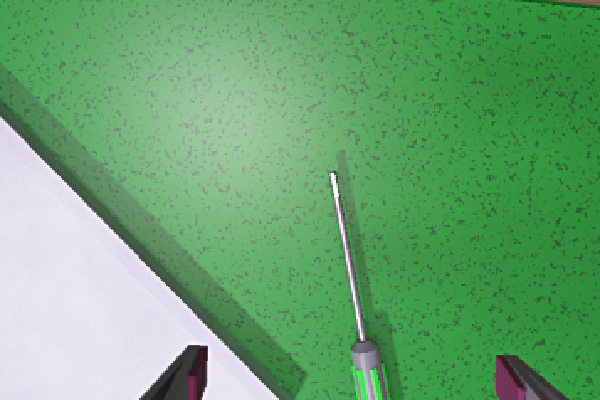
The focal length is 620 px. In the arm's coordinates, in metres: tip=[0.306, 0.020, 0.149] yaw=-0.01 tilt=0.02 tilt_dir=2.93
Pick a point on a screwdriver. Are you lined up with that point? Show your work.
Screwdriver: at (363, 347)
Going straight down, the gripper lands at: (338, 230)
Gap right in the picture: about 0.011 m
Gap up in the picture: about -0.045 m
Picture right, in the arm's axes = (cos(yaw), sin(yaw)) = (cos(-0.01), sin(-0.01)) = (1.000, -0.010)
Picture up, in the arm's axes = (-sin(yaw), cos(yaw)) = (0.010, 1.000)
Move = gap right * picture right + gap up * picture up = 0.011 * (1.000, -0.010) + (-0.045) * (0.010, 1.000) = (0.011, -0.045) m
Goal = tip + move = (0.306, 0.020) + (0.011, -0.045) = (0.317, -0.025) m
Length of the move = sqrt(0.011^2 + (-0.045)^2) = 0.046 m
Lined up (within 0.02 m)? 0.046 >= 0.02, so no
